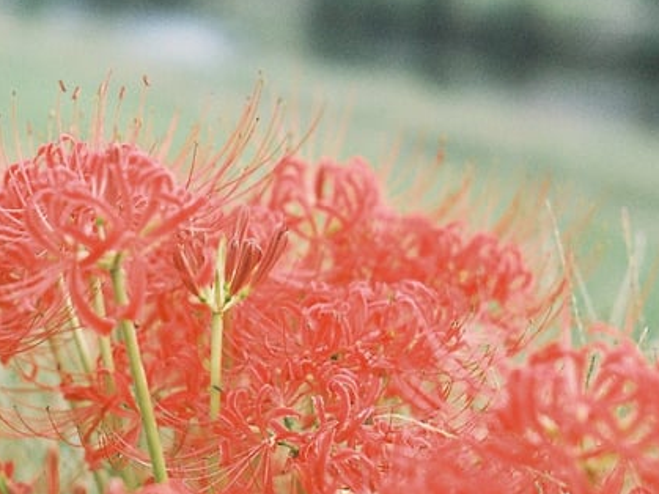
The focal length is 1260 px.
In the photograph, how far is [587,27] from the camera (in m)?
12.6

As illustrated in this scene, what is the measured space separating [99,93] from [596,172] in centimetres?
570

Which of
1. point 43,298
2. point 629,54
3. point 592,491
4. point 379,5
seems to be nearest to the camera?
point 592,491

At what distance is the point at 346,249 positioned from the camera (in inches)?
40.6

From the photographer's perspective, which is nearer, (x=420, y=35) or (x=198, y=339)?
(x=198, y=339)

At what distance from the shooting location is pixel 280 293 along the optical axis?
0.95 metres

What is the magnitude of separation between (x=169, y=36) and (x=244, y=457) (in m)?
12.2

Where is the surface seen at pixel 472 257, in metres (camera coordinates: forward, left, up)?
(1.03, -0.12, -0.01)

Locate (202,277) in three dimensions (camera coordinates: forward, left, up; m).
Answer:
(0.84, 0.09, -0.02)

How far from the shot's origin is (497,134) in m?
7.20

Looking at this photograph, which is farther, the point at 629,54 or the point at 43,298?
the point at 629,54

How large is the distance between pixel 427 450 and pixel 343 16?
13709 millimetres

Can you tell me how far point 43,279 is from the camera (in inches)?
31.1

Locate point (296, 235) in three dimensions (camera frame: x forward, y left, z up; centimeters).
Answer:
(107, 3, 1)

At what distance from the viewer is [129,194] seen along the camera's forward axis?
0.78 m

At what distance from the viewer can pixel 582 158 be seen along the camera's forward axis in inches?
271

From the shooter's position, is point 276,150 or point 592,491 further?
point 276,150

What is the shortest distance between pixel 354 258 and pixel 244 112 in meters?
0.16

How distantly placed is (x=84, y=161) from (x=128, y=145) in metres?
0.03

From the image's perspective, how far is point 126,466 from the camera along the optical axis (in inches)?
37.4

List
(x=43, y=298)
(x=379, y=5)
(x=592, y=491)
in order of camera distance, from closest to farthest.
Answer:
(x=592, y=491) → (x=43, y=298) → (x=379, y=5)

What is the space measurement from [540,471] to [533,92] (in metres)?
11.3

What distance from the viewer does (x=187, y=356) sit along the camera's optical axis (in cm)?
92
